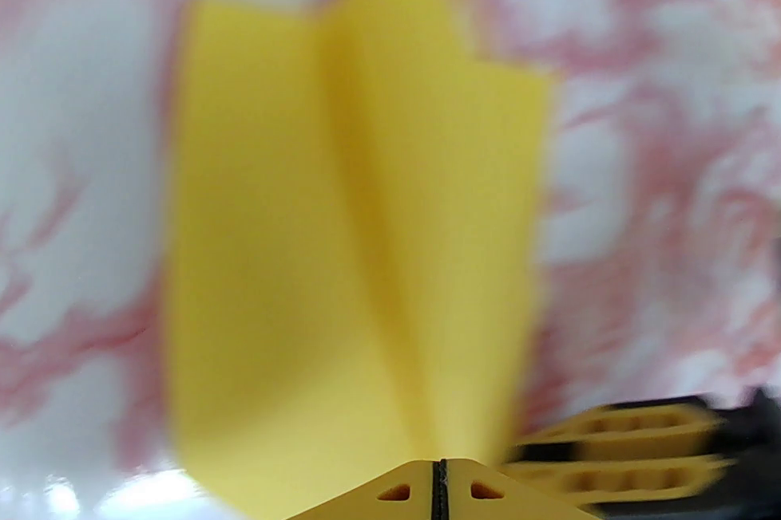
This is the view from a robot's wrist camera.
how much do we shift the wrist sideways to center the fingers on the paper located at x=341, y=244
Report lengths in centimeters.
1.3 cm left, approximately.
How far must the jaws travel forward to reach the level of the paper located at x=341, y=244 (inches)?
Around 1.5 in to go.
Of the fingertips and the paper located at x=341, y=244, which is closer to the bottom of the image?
The fingertips are closer to the bottom edge than the paper located at x=341, y=244.
